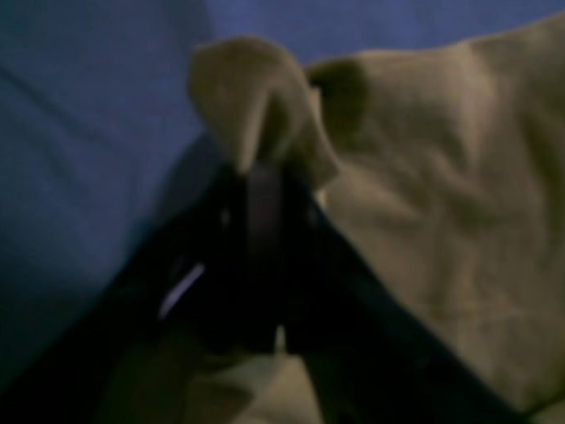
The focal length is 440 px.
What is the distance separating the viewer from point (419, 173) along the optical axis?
7.14 inches

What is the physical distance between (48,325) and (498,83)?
199 mm

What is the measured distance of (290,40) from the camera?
16.8cm

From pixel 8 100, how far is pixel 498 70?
189mm

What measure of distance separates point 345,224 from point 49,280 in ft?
0.348

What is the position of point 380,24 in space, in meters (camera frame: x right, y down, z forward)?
(0.038, -0.073, 0.180)

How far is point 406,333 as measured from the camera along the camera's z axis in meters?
0.067

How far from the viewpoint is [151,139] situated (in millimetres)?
151

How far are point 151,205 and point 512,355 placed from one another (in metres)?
0.163

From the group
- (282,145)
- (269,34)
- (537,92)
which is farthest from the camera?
(537,92)

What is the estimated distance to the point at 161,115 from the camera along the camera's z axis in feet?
0.499

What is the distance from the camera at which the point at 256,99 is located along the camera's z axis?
106 mm

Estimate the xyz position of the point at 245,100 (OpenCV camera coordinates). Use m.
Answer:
(-0.009, -0.026, 0.106)

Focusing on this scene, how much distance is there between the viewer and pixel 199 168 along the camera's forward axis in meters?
0.155

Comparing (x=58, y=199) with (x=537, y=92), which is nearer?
(x=58, y=199)

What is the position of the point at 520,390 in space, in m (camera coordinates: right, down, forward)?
(0.102, 0.077, 0.191)

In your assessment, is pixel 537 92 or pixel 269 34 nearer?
pixel 269 34

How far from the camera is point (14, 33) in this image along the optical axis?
0.457ft

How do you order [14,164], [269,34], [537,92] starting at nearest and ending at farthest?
[14,164]
[269,34]
[537,92]

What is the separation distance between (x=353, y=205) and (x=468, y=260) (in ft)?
0.187

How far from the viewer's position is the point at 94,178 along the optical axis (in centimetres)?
14.4

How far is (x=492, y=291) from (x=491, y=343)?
0.072 ft

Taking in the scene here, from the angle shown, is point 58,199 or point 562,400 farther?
point 562,400
